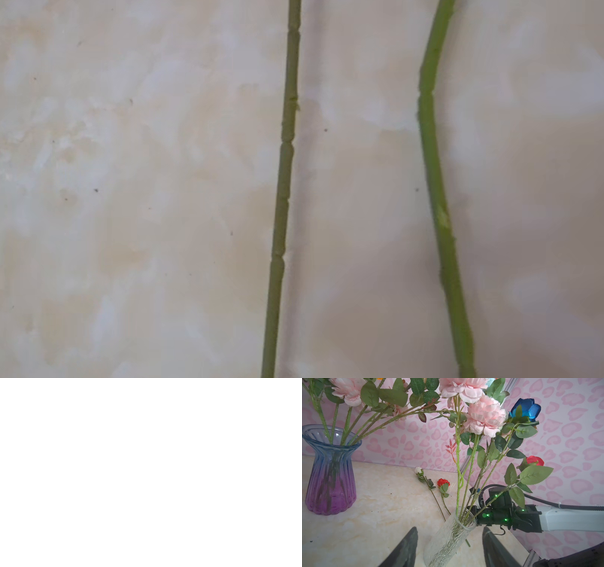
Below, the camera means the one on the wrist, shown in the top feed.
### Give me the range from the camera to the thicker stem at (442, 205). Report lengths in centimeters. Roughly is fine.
It's about 15 cm away.

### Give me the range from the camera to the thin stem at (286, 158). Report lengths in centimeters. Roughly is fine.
It's about 17 cm away.

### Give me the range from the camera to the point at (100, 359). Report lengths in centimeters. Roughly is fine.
It's about 18 cm away.

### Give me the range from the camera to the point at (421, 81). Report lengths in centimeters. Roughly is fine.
It's about 16 cm away.

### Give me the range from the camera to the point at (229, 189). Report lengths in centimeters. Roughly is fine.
It's about 18 cm away.

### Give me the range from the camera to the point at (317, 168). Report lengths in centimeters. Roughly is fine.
It's about 17 cm away.

